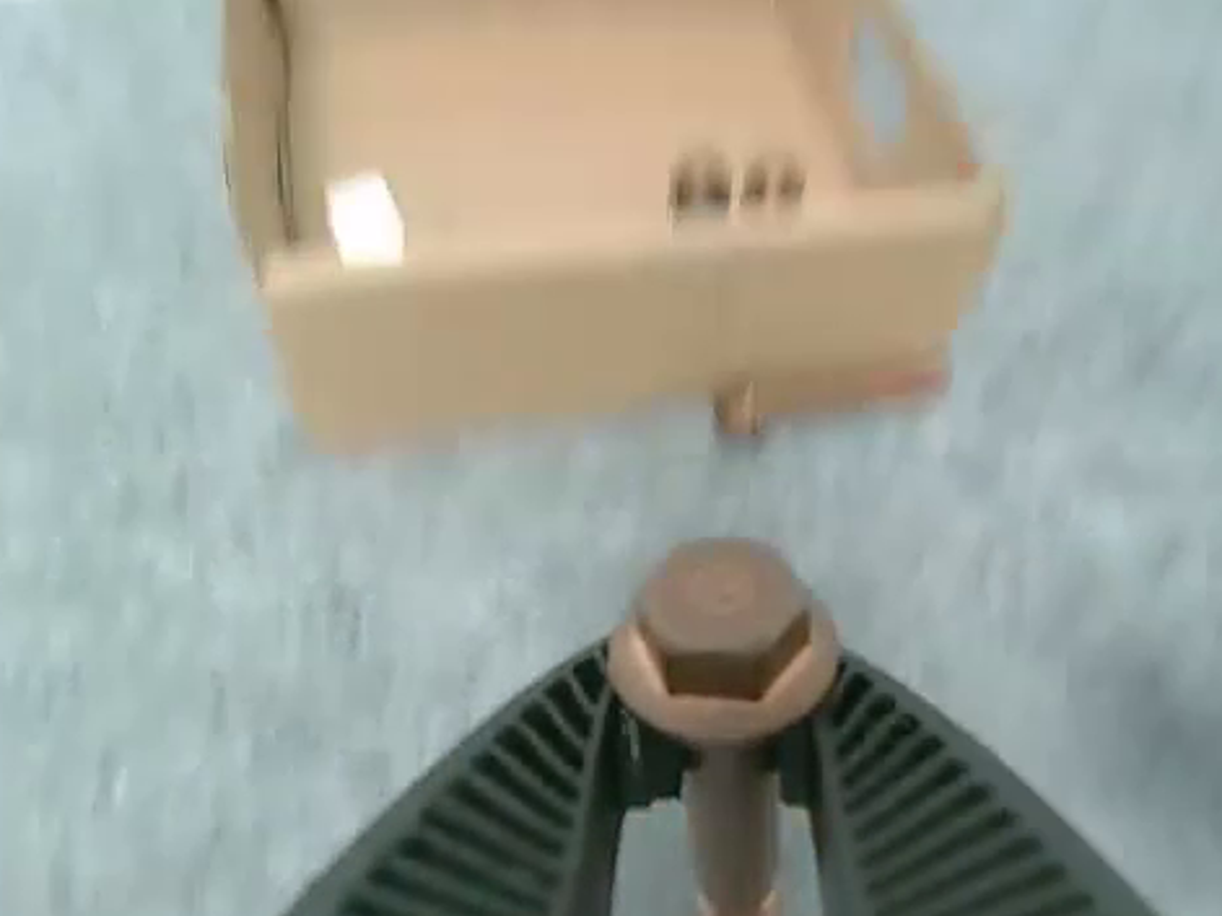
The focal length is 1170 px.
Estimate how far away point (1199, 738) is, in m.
0.314
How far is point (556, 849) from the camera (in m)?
0.096
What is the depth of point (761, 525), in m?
0.329
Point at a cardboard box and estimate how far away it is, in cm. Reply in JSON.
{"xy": [598, 136], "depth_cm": 40.5}
